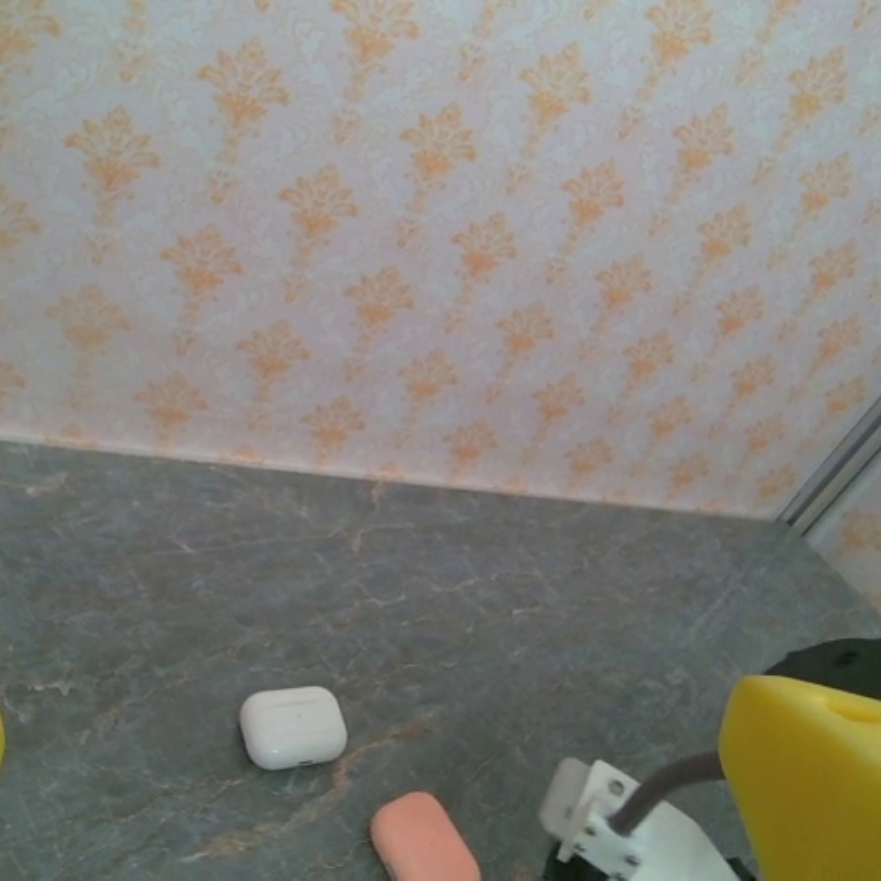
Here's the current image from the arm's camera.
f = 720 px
Guess the length of the white charging case at column 292, row 725. I need it in inches. Round it. about 2 inches
narrower than 0.9 inches, the white charging case at column 292, row 725? no
